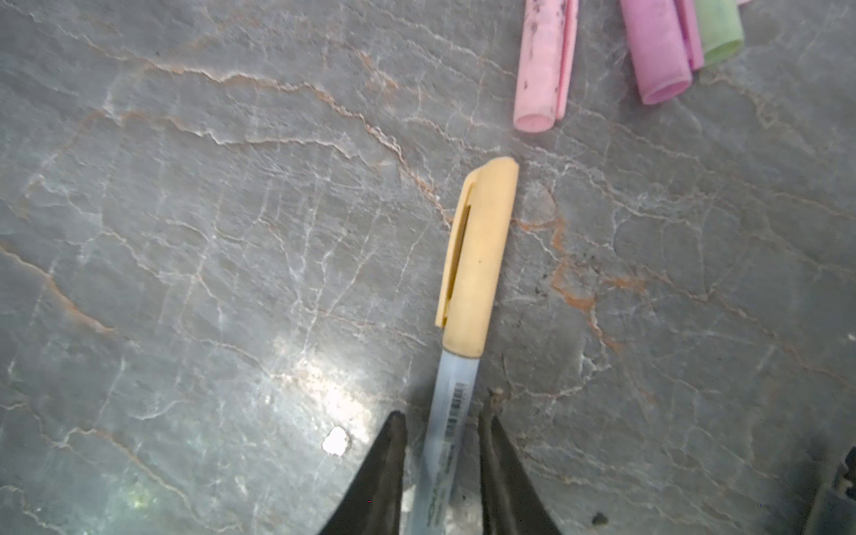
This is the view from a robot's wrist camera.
| side shift to align with the yellow pen cap seen at (x=479, y=250) (cm) | 1.3 right |
| the yellow pen cap seen at (x=479, y=250) z distance from camera (cm) | 9.4 |
| the pale blue-grey barrel seen at (x=457, y=393) fingertip range (cm) | 1.3 |
